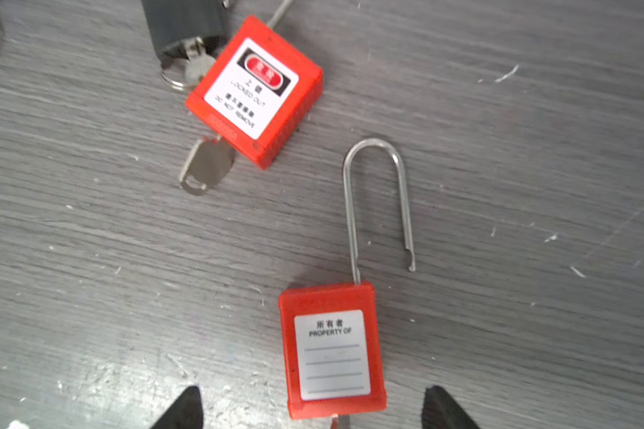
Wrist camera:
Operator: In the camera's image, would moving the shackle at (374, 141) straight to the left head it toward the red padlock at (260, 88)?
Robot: yes
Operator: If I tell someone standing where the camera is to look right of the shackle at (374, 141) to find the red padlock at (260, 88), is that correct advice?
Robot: no
